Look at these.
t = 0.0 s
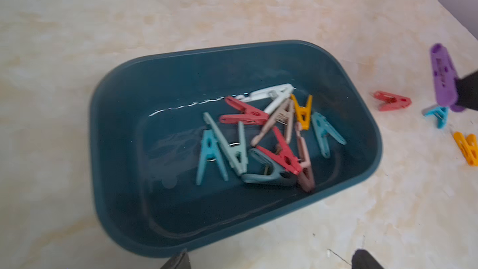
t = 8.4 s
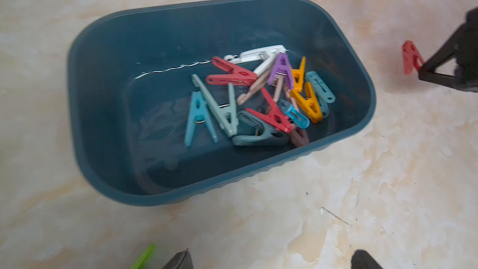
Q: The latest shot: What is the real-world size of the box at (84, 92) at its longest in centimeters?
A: Best guess, 24.7 cm.
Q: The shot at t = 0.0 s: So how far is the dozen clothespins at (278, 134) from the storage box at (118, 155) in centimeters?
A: Somewhere around 15.0 cm.
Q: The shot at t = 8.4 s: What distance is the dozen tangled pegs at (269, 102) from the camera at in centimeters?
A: About 23.1 cm from the camera.
